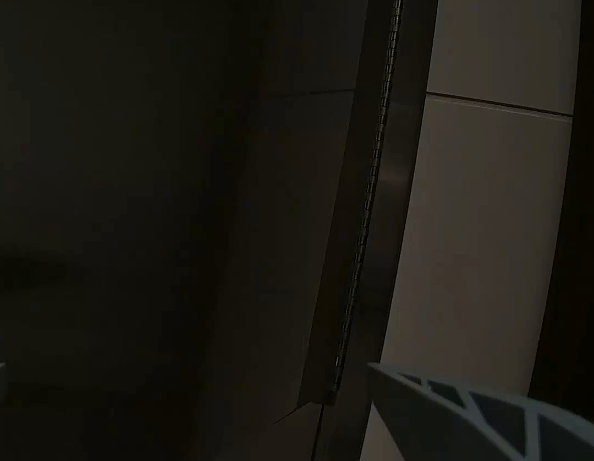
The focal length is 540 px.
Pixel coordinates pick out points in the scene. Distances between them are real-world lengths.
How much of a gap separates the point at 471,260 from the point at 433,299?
0.042 meters

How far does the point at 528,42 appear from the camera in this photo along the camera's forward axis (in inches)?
17.00

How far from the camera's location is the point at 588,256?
431 millimetres

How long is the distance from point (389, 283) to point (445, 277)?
44 millimetres

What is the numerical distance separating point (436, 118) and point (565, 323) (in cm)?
18.7

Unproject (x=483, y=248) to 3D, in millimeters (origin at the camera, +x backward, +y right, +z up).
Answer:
(-434, 145, -14)

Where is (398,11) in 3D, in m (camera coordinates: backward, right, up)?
(-0.421, 0.081, 0.169)

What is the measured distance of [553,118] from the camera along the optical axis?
432 millimetres

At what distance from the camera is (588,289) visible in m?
0.431

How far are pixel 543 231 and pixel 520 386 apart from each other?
0.122 m

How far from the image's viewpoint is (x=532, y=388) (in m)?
0.435

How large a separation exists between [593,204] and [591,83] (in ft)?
0.308

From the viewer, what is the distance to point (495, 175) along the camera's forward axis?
43.3 cm

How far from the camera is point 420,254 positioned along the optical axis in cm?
43.3

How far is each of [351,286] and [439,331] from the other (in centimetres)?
7.9

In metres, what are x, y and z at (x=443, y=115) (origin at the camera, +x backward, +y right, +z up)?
(-0.431, 0.115, 0.089)

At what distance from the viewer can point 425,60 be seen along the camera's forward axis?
1.396 feet

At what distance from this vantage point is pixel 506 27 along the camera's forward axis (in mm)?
431
